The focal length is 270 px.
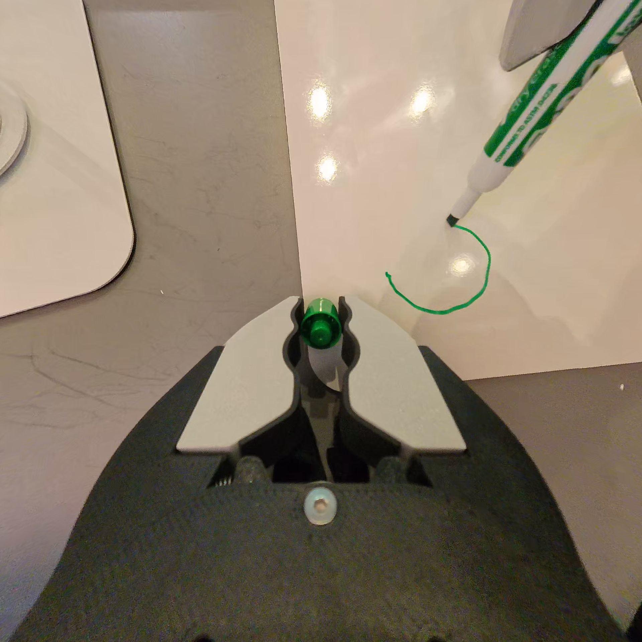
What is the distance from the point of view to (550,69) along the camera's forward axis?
91mm

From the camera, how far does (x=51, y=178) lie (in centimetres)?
15.4

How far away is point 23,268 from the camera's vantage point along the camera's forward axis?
0.472 feet

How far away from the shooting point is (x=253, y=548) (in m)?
0.044

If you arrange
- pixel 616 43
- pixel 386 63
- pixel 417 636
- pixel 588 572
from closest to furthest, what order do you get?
pixel 417 636 → pixel 616 43 → pixel 588 572 → pixel 386 63

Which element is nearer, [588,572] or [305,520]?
[305,520]

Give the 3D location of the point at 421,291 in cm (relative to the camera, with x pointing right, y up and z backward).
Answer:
(5.6, 1.6, -15.0)

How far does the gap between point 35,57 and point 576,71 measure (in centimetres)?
28.4

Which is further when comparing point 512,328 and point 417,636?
point 512,328

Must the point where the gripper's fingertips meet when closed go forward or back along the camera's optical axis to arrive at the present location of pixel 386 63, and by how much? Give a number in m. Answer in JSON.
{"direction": "forward", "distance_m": 0.033}

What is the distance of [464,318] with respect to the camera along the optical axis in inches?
5.81

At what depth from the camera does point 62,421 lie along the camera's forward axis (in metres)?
0.134

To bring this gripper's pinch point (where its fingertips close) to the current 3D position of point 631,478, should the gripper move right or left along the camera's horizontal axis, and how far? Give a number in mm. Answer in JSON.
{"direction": "right", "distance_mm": 155}

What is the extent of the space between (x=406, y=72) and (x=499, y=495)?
231mm

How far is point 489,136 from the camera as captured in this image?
168 millimetres

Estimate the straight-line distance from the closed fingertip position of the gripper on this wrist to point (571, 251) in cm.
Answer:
14.8

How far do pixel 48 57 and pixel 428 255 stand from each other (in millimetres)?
263

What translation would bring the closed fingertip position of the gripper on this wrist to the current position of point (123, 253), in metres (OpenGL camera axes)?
(-0.108, 0.026, -0.004)

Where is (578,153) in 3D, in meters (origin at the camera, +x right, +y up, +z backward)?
(0.159, 0.103, -0.167)

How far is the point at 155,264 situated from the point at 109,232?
0.031 meters

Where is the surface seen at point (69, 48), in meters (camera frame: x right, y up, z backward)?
(-0.158, 0.171, -0.169)

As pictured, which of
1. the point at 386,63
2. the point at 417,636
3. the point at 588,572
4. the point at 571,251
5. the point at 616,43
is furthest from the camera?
the point at 386,63

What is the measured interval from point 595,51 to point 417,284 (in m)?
0.097

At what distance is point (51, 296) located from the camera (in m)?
0.142

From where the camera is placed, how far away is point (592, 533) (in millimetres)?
130

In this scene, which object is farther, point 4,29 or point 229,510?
point 4,29

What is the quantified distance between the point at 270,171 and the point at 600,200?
198 millimetres
